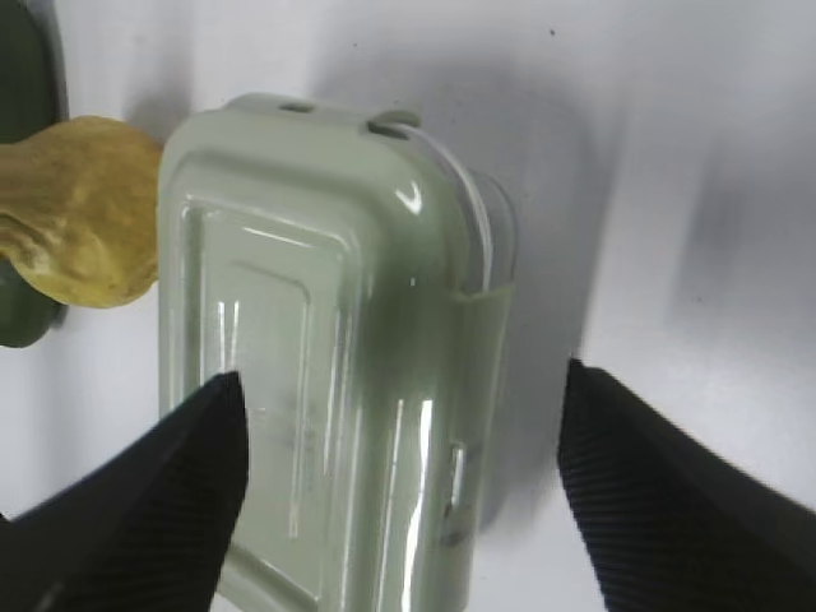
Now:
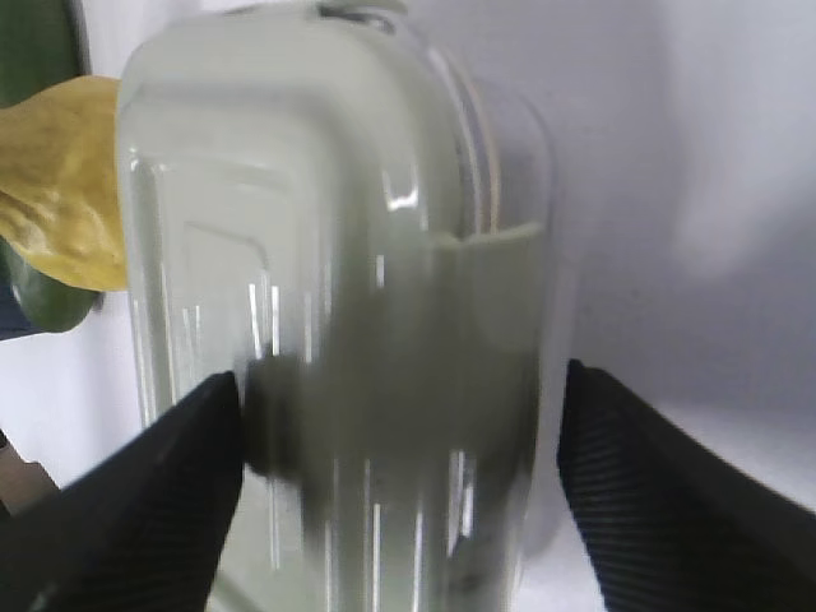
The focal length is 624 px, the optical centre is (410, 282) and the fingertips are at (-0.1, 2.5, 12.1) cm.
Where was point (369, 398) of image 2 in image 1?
[393, 402]
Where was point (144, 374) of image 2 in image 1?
[174, 378]
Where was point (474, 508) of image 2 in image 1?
[461, 484]
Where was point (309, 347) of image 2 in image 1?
[345, 366]
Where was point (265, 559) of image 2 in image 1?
[287, 529]
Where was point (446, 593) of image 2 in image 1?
[440, 542]
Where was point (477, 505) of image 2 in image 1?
[463, 482]
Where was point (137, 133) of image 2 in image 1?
[190, 187]
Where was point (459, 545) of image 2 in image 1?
[448, 511]
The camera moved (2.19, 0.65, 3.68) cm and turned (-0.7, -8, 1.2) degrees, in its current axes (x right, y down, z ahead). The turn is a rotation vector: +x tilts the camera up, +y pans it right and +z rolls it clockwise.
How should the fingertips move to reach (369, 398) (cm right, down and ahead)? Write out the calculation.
Same point in image 1: (393, 402)
Lens distortion: small
Without the rotation = (393, 402) rotated by (0.7, 8, -1.2) degrees = (483, 394)
Shift in x = 483 - 369 = 114 px
Pixels from centre = 483 - 410 = 73 px
Depth = (focal length * move right - pixels from centre * move ahead) / shift = (624 * 2.19 - 73 * 3.68) / 114 = (1366.56 - 268.64) / 114 = 1097.92 / 114 = 9.6 cm
Right of the camera = (x - centre x) * depth / focal length = (369 - 410) * 9.6 / 624 = -0.6 cm
Down from the camera = (y - centre y) * depth / focal length = (398 - 282) * 9.6 / 624 = 1.8 cm
From the fingertips = (right, down, depth) - fingertips = (-0.6, 1.8, 9.6) - (-0.1, 2.5, 12.1) = (-0.5, -0.7, -2.5) cm
Would the fingertips close on that exact spot? maybe
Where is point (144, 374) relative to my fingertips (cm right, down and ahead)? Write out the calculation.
Same point in image 1: (174, 378)
Lens distortion: small
Without the rotation = (174, 378) rotated by (0.7, 8, -1.2) degrees = (271, 370)
Shift in x = 271 - 144 = 127 px
Pixels from centre = 271 - 410 = -139 px
Depth = (focal length * move right - pixels from centre * move ahead) / shift = (624 * 2.19 - (-139) * 3.68) / 127 = (1366.56 - (-511.52)) / 127 = 1878.08 / 127 = 14.8 cm
Right of the camera = (x - centre x) * depth / focal length = (144 - 410) * 14.8 / 624 = -6.3 cm
Down from the camera = (y - centre y) * depth / focal length = (374 - 282) * 14.8 / 624 = 2.2 cm
From the fingertips = (right, down, depth) - fingertips = (-6.3, 2.2, 14.8) - (-0.1, 2.5, 12.1) = (-6.2, -0.3, 2.7) cm
Would the fingertips close on that exact spot? no
